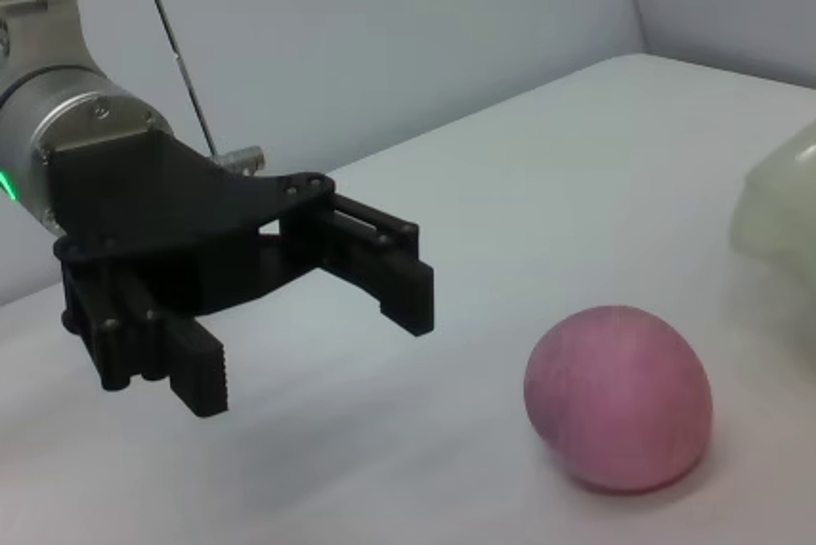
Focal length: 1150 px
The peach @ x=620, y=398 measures 6.2 centimeters across.
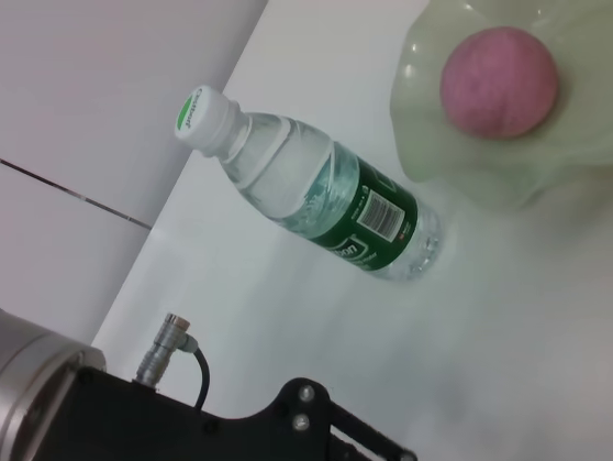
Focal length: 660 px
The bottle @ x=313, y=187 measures 5.8 centimeters across.
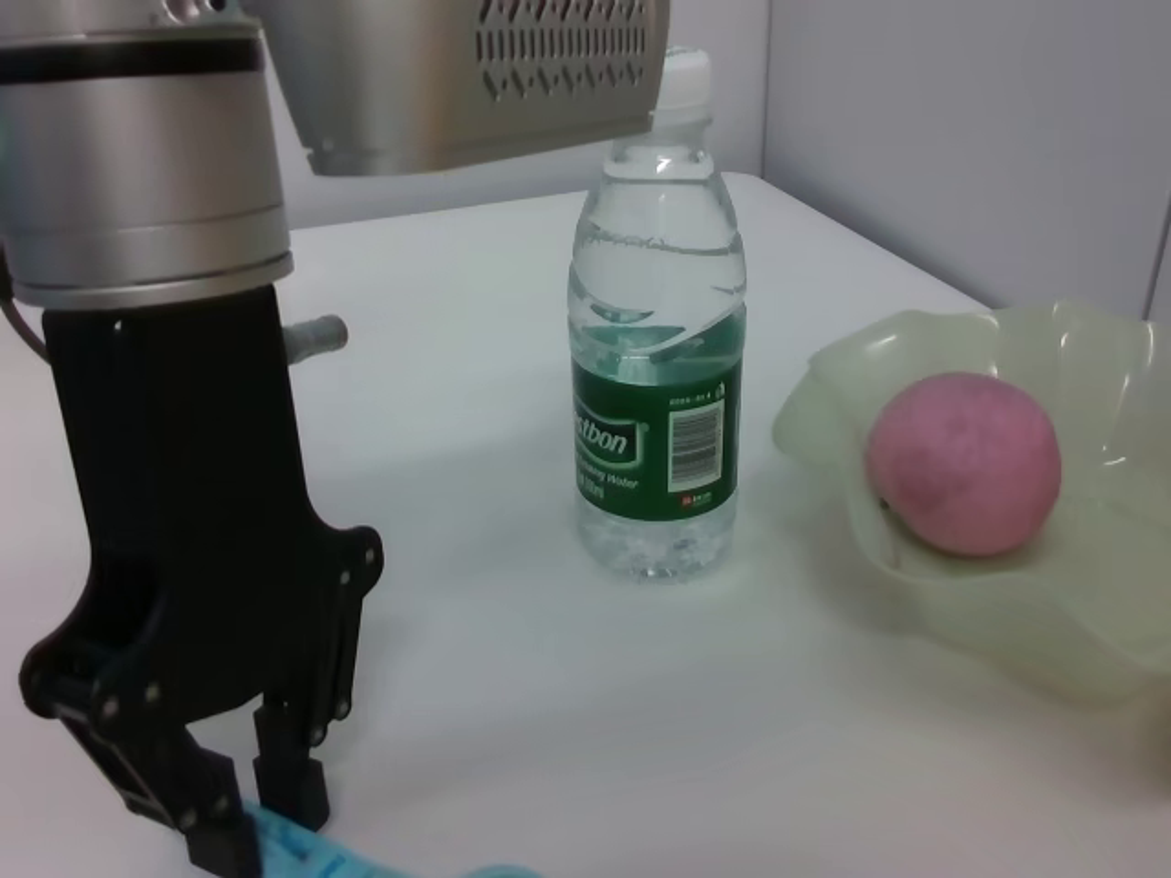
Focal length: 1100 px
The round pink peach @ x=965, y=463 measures 6.6 centimeters across.
